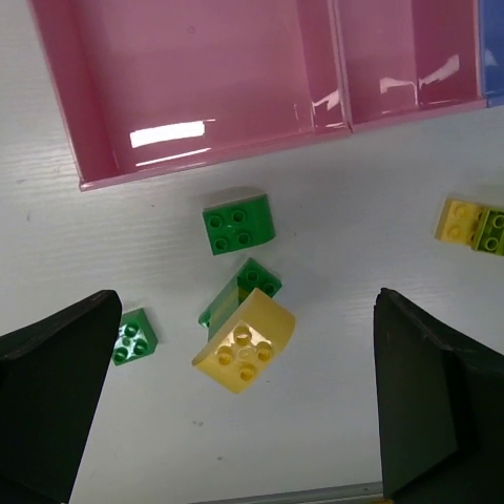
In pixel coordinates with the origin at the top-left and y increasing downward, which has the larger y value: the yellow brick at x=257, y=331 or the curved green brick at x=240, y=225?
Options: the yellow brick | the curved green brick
the yellow brick

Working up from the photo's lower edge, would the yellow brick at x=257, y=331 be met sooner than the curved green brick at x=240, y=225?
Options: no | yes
yes

